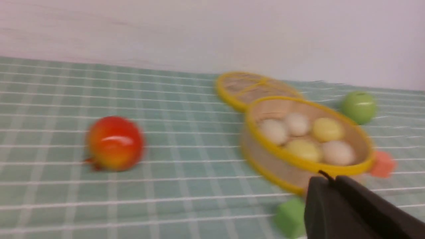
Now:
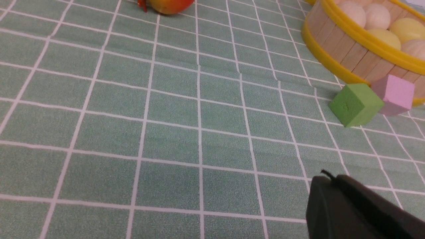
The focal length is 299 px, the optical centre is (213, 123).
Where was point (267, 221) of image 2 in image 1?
out of view
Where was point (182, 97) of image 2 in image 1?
out of view
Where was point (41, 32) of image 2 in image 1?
[9, 224]
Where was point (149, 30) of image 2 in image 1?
[106, 189]
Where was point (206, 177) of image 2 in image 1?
out of view
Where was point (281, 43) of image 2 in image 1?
[224, 166]
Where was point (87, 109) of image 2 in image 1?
out of view
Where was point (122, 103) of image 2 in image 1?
out of view
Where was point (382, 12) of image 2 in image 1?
[298, 119]
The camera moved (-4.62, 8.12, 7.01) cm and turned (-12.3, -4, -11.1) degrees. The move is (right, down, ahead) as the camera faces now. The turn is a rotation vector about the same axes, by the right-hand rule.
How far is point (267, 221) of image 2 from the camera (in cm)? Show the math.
Same point in image 1: out of view, so can't triangulate
Estimated depth ≈ 22.6 cm
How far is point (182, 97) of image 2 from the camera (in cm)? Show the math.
Same point in image 1: out of view, so can't triangulate
Estimated depth ≈ 28.8 cm
